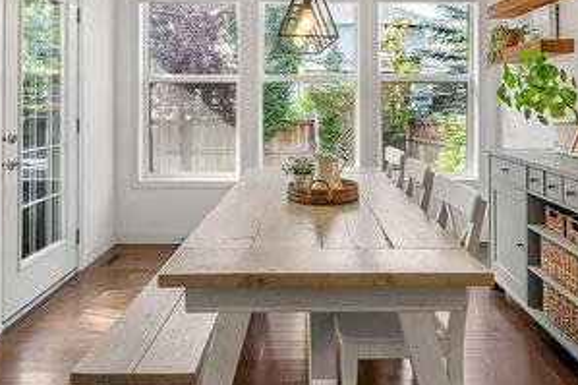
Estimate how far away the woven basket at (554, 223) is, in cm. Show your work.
Edges: (546, 206), (563, 236)
True span ≈ 16.2 cm
Span in pixels = √((563 - 546)² + (236 - 206)²) = 34 px
Focal length ≈ 610 px
Depth = focal length × true span / span in pixels = 610 × 16.2 / 34 = 290.6 cm
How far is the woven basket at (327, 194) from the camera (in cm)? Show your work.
Edges: (286, 195), (359, 190)
True span ≈ 29.5 cm
Span in pixels = √((359 - 286)² + (195 - 190)²) = 73 px
Depth = focal length × true span / span in pixels = 610 × 29.5 / 73 = 246.5 cm
